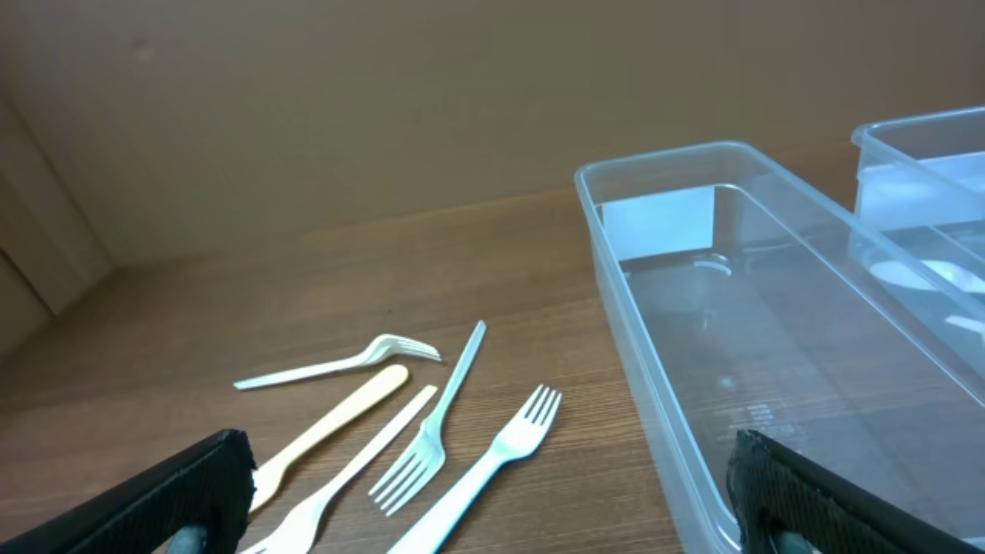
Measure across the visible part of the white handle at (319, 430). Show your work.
Actual size ~ 10.9 cm
Endpoints: (272, 467), (405, 367)
Size in pixels = sqrt((405 - 272)**2 + (467 - 367)**2) = 166 px
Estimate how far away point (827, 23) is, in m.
0.514
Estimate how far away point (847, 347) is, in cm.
31.6
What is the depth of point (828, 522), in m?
0.067
